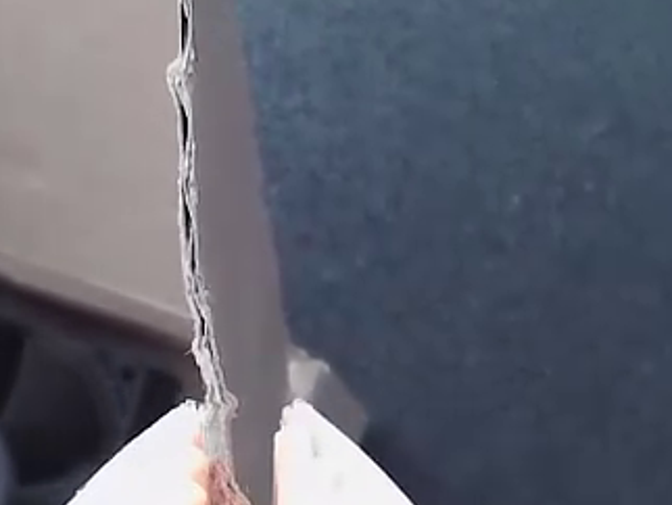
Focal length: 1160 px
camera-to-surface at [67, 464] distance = 11.1 in
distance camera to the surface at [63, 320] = 11.5 in
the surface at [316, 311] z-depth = 12.2 in
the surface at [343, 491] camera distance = 5.2 in
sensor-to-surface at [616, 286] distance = 11.8 in
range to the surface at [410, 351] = 12.0 in
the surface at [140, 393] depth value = 11.1 in
